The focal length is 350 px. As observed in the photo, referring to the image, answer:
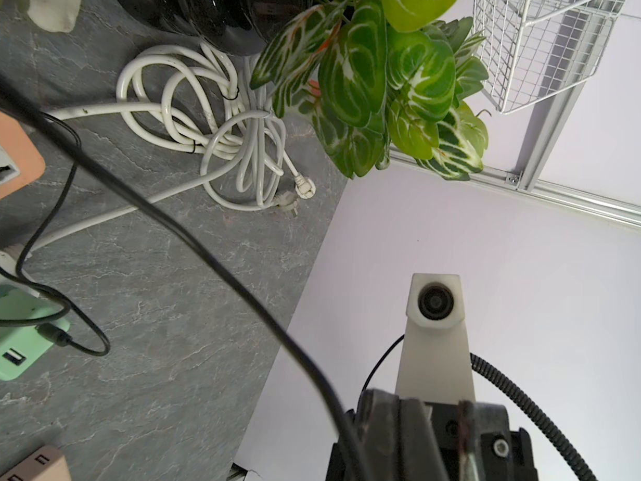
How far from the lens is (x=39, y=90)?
0.283 m

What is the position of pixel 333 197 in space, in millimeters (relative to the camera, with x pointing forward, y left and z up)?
(757, -34, 88)

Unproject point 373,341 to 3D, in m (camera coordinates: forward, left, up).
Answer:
(0.744, -0.117, -0.198)

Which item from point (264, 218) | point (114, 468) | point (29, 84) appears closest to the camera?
point (29, 84)

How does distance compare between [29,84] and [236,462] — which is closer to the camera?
[29,84]

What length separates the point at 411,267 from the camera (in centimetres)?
75.8

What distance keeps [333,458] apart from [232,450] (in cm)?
67.8

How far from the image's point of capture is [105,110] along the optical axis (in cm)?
30.8

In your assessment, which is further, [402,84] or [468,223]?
[468,223]

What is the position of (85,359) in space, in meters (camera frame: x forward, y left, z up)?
(0.384, 0.213, -0.103)

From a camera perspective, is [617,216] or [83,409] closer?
[83,409]

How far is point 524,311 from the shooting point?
0.662 m

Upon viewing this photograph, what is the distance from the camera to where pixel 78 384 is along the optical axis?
38.6 centimetres

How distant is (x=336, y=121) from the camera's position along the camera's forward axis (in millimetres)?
207

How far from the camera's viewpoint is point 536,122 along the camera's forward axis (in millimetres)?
547

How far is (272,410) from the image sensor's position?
2.511ft

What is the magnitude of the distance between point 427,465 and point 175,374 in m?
0.486

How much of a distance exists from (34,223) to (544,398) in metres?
0.770

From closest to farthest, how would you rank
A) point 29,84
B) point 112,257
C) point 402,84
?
point 402,84, point 29,84, point 112,257

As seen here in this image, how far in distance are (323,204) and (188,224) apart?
1.079 feet

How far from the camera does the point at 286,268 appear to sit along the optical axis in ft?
2.191

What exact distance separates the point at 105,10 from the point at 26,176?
133 mm

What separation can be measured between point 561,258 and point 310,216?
0.527 meters
